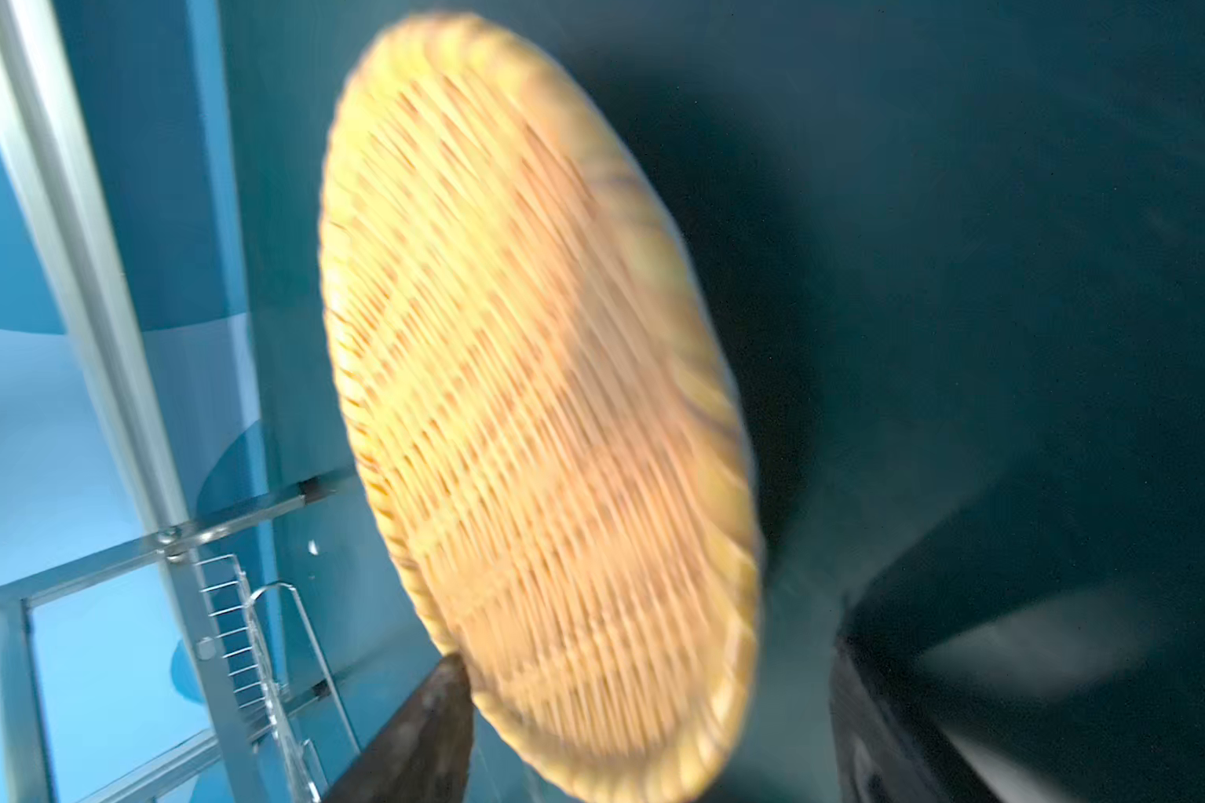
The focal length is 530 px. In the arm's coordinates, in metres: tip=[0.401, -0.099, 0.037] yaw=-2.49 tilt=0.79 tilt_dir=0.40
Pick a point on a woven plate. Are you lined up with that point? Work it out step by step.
Woven plate: at (538, 388)
Spot straight below the gripper: (671, 642)
Error right in the picture: about -0.041 m
Error up in the picture: about 0.038 m
Picture right, in the arm's axes = (cos(yaw), sin(yaw)) = (cos(-2.49), sin(-2.49)) = (-0.795, -0.606)
Picture up, in the arm's axes = (-sin(yaw), cos(yaw)) = (0.606, -0.795)
Move = error right * picture right + error up * picture up = -0.041 * (-0.795, -0.606) + 0.038 * (0.606, -0.795) = (0.056, -0.005) m
New position = tip + move = (0.401, -0.099) + (0.056, -0.005) = (0.457, -0.104) m
Distance to move = sqrt(0.056^2 + (-0.005)^2) = 0.056 m
Lined up (within 0.02 m)? 0.056 >= 0.02, so no
